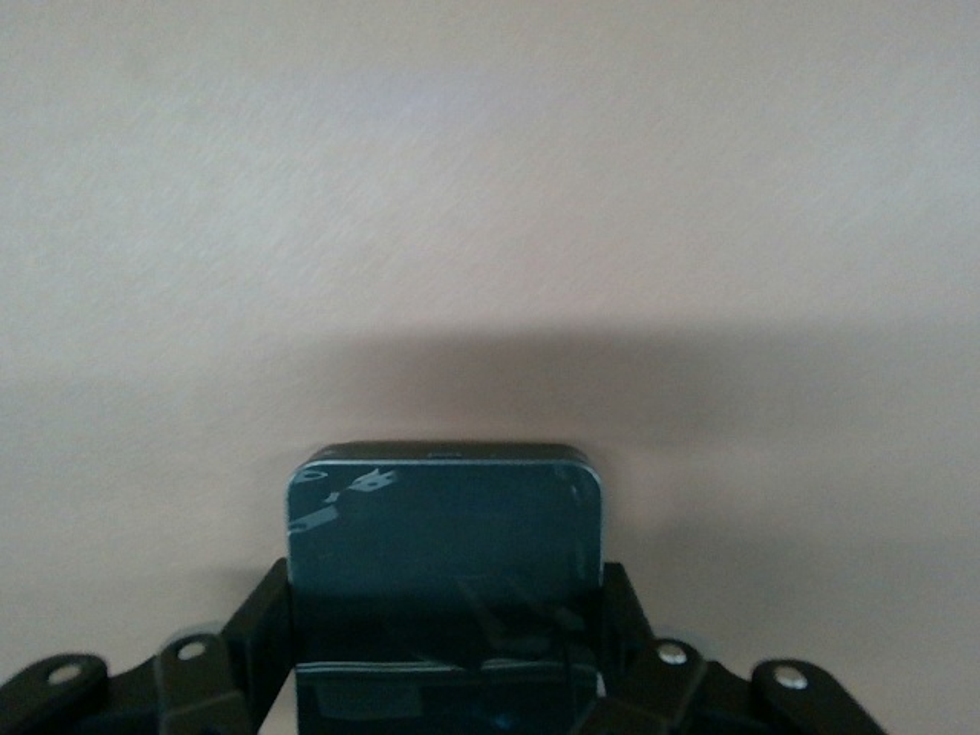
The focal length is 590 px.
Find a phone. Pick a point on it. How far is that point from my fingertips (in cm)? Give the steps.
Where the fingertips would meet: pixel (454, 585), depth ≈ 16.4 cm
Phone: pixel (447, 558), depth ≈ 13.8 cm
Forward = object depth - fingertip depth = 13.8 - 16.4 = -2.6 cm
Right of the fingertips ≈ 0.0 cm
Down from the fingertips ≈ -1.6 cm
Straight-line distance = sqrt(forward^2 + right^2 + down^2) = sqrt((-2.6)^2 + 0.0^2 + (-1.6)^2) = 3.1 cm
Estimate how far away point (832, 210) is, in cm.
15.3
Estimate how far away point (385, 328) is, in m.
0.153
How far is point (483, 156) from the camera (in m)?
0.149
